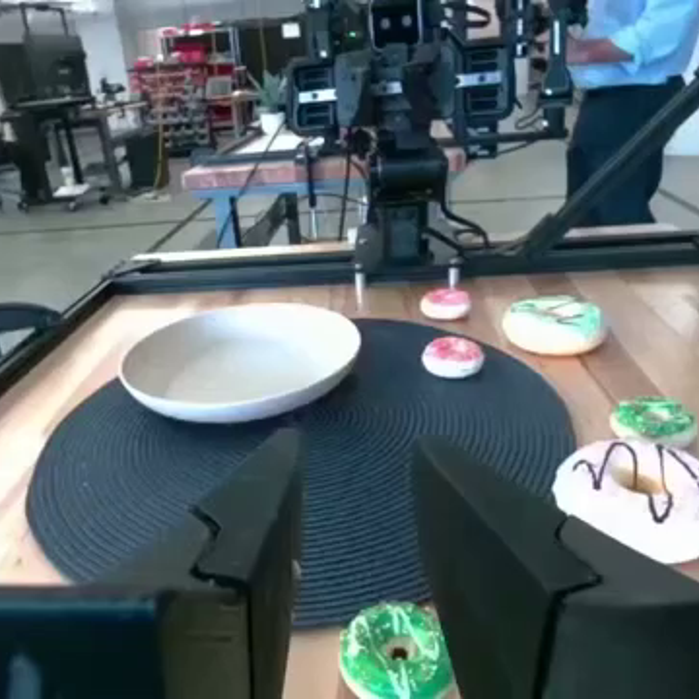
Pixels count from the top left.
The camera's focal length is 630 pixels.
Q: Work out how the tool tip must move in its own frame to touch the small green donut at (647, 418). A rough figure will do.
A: Right 0.20 m, down 0.12 m, forward 0.27 m.
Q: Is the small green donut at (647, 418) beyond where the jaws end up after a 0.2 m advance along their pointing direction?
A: Yep.
